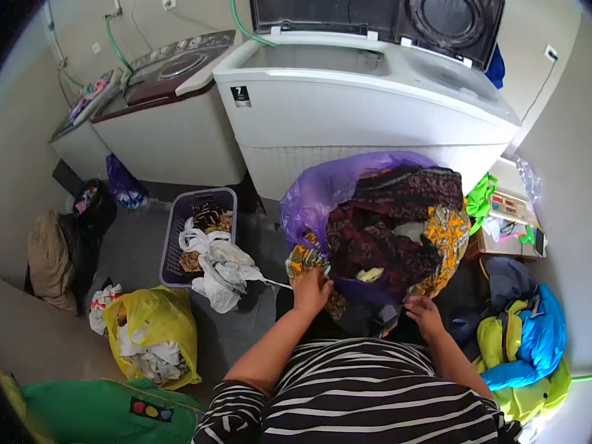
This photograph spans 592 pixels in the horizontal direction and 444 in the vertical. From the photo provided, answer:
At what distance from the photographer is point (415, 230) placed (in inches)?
18.54

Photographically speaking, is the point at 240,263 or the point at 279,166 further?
the point at 240,263

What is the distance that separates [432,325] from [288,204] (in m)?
0.474

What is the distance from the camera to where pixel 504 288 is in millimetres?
608

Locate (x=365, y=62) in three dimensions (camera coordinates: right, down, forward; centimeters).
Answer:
(30.9, -75.6, 83.8)

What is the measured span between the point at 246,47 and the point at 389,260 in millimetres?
853

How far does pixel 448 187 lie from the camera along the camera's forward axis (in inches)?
17.58

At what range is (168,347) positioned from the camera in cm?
77.4

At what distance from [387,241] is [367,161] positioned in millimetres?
223

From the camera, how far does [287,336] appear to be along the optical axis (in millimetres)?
417

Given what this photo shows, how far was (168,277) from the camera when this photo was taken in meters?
1.057

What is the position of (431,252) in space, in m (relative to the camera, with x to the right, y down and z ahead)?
(0.278, 0.062, 0.406)

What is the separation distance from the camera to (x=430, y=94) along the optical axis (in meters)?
0.447

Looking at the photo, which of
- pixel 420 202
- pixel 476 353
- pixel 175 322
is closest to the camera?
pixel 420 202

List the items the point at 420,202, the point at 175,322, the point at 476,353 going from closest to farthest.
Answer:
the point at 420,202, the point at 476,353, the point at 175,322

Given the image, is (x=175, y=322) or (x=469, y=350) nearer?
(x=469, y=350)

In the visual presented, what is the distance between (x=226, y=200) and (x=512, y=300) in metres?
1.472

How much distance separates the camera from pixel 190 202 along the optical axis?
1256 millimetres

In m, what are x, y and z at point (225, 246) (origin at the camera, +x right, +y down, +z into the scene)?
(-0.307, 0.103, 0.948)

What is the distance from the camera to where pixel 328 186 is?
1.826 feet

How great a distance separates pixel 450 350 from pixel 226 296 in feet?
2.861

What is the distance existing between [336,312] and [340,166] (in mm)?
444
